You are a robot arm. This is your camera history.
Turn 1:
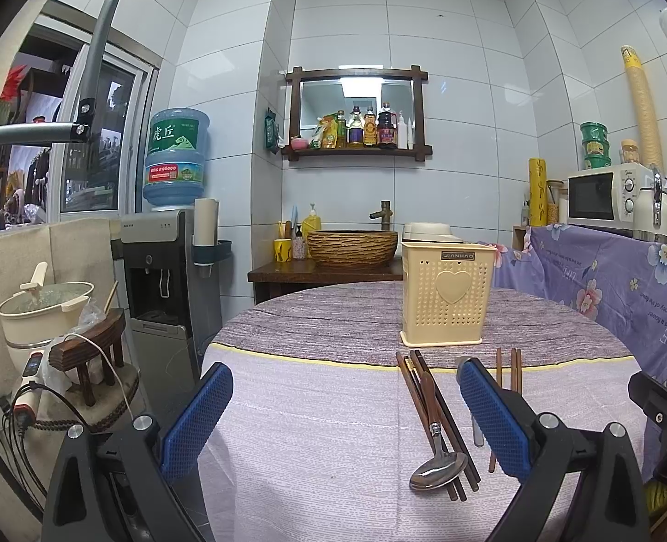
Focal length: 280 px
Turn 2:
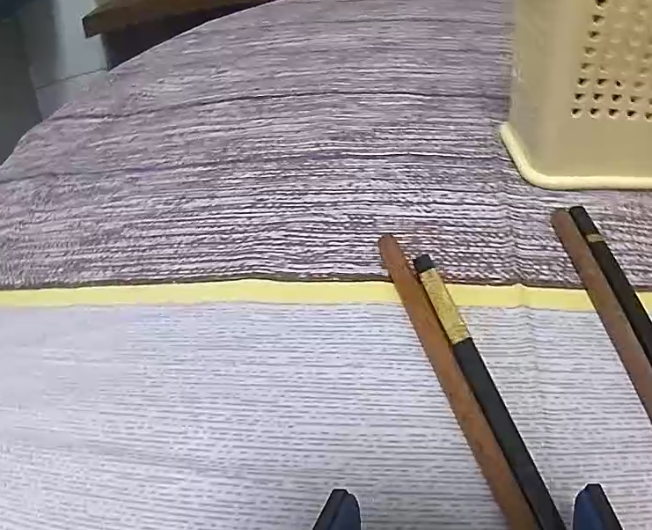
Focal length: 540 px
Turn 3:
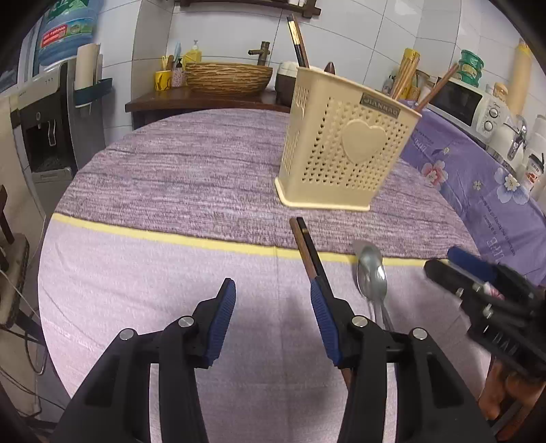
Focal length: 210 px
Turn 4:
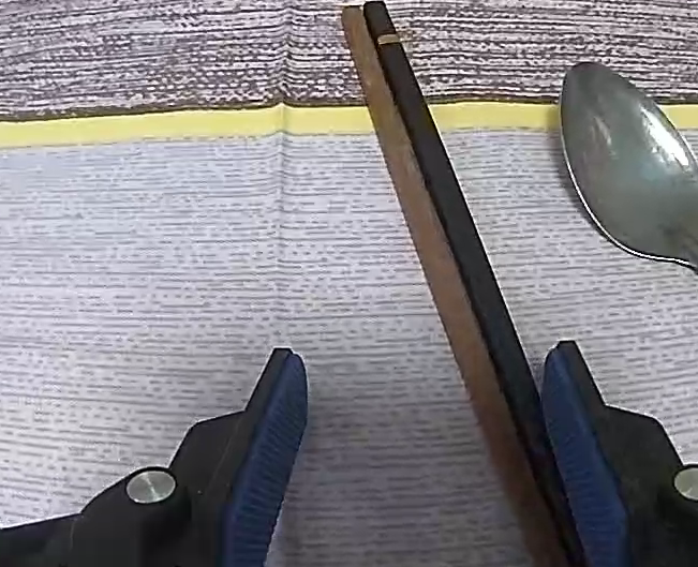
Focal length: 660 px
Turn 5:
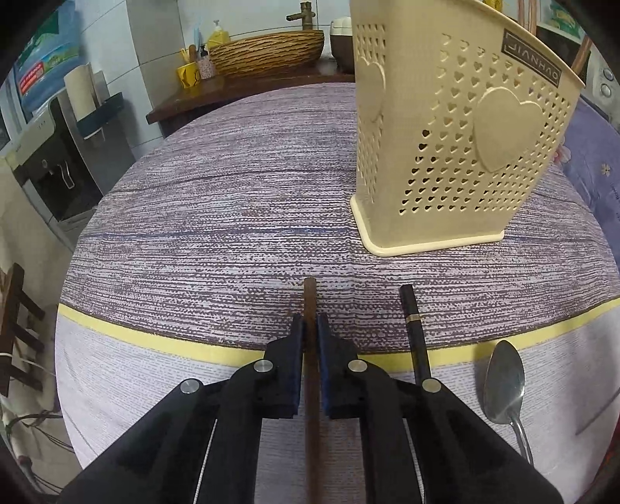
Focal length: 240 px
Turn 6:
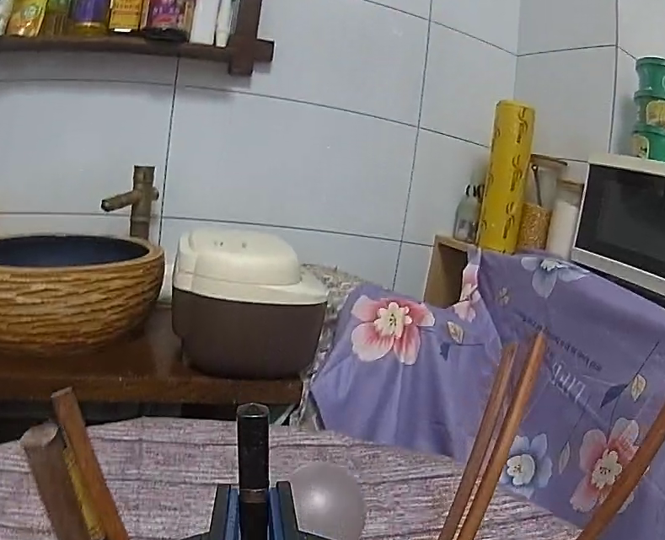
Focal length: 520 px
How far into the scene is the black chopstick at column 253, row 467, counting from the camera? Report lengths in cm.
Somewhere near 11.2 cm.

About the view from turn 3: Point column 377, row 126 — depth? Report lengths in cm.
Roughly 18.2 cm from the viewpoint.

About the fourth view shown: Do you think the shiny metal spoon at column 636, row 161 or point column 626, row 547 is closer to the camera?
Point column 626, row 547 is closest.

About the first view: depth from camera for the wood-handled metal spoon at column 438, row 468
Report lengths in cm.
Its depth is about 16.2 cm.

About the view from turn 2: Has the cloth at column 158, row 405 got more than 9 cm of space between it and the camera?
Yes.

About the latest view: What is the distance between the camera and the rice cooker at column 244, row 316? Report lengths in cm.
It's 70.0 cm away.

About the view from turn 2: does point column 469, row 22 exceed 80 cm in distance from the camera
No.

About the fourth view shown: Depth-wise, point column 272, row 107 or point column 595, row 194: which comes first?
Point column 595, row 194 is nearer the lens.

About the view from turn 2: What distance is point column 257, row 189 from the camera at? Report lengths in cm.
That's 24.6 cm.

